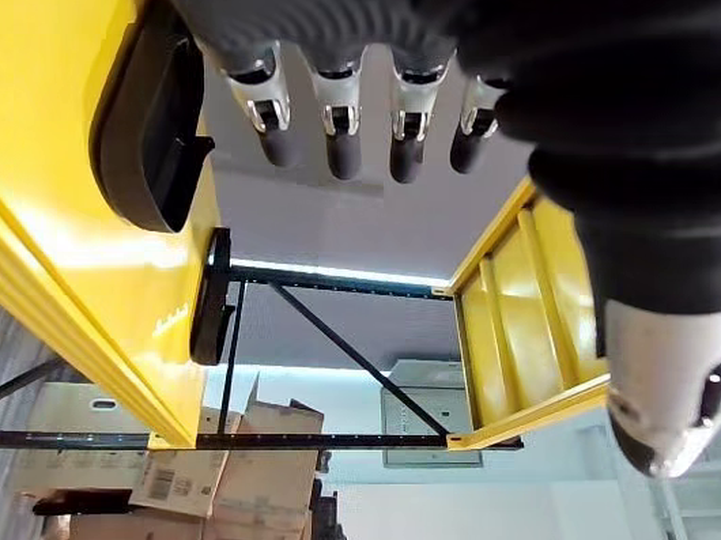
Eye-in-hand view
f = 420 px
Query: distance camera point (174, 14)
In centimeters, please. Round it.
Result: 41 cm
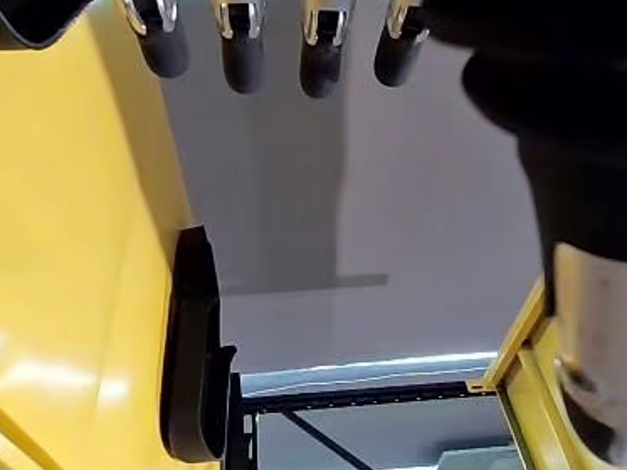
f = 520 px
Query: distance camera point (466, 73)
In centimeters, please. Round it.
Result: 7 cm
